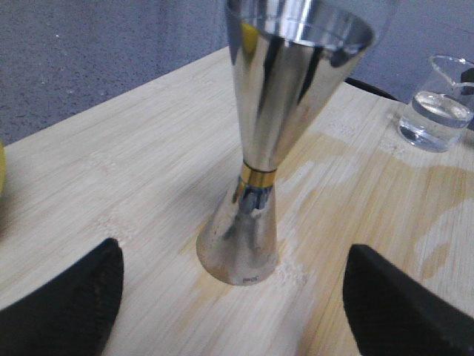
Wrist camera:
remaining TCP advance to the cup (cm): 17.0
shift to point the gripper at the jigger (cm; positive means right and down): 1.6, -6.6
depth to the jigger (cm): 9.8
sideways offset of the cup from fingertips (cm; count right as positive): 15.2
